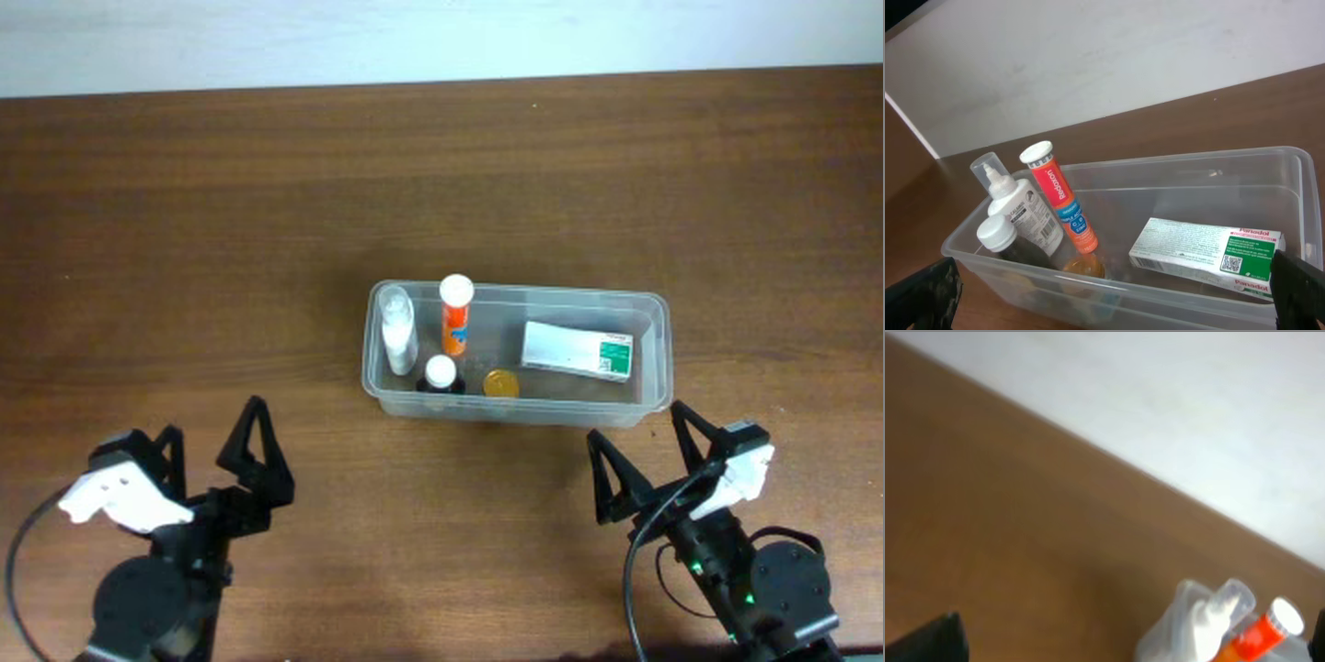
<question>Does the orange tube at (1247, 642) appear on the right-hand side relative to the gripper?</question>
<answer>yes</answer>
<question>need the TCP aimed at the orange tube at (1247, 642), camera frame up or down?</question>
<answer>down</answer>
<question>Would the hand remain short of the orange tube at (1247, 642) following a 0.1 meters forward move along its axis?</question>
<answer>yes</answer>
